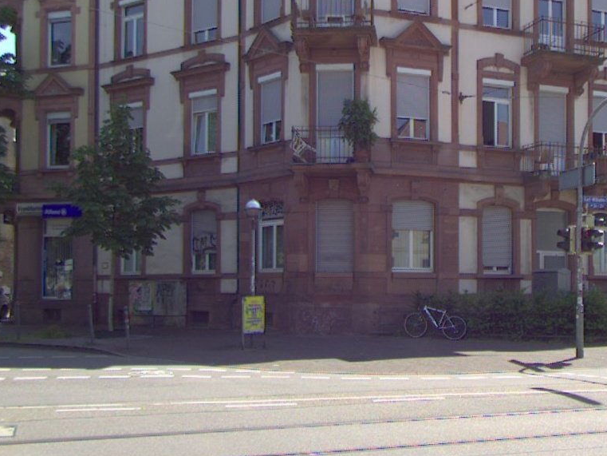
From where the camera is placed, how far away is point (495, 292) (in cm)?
2127

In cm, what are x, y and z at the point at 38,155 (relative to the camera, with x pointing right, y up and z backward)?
(-965, 254, -2965)

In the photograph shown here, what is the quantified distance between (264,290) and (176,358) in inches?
236

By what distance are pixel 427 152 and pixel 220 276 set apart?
25.1 ft

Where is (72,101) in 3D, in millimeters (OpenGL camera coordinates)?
(-8279, 4374, -29242)

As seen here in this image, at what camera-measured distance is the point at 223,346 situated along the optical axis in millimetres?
19963

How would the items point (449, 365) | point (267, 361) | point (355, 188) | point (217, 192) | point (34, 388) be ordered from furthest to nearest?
point (217, 192)
point (355, 188)
point (267, 361)
point (449, 365)
point (34, 388)

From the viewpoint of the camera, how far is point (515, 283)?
23915 millimetres

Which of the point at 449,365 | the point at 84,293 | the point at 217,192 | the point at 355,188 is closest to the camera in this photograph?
the point at 449,365

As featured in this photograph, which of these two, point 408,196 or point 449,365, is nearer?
point 449,365

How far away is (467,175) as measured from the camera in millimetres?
23504

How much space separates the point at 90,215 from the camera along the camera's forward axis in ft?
70.4

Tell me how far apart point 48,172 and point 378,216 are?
1347 cm

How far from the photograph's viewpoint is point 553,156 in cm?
2491

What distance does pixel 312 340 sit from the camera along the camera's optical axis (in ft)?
69.5

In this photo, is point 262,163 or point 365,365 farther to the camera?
point 262,163

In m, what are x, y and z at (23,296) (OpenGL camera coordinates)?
(-10.21, -2.43, -29.51)

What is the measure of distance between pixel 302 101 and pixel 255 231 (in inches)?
164

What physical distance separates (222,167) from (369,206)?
219 inches

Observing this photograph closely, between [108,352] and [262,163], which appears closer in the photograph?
[108,352]

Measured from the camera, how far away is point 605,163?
83.2 feet

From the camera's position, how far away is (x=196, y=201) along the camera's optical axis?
26.0 m

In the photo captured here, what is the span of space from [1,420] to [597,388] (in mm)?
8240
